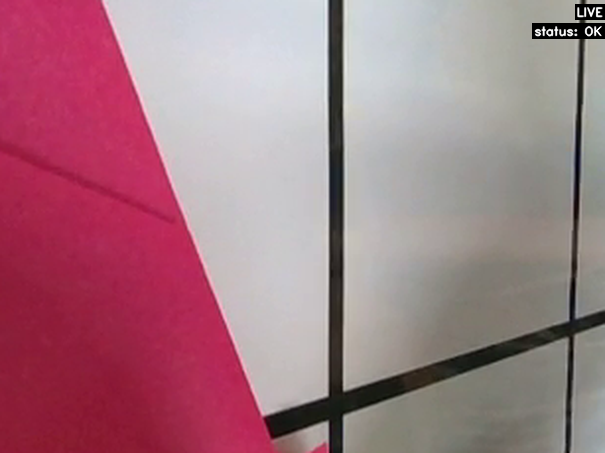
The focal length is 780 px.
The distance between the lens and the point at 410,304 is 0.143 meters.
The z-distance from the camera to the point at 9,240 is 0.075 meters.
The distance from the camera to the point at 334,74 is 0.123 meters.
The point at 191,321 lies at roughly 0.095 meters from the camera.
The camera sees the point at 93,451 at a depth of 0.083 meters.
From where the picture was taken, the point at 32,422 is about 0.077 meters away.
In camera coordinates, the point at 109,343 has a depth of 0.085 meters.
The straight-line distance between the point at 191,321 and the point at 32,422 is 0.024 meters.
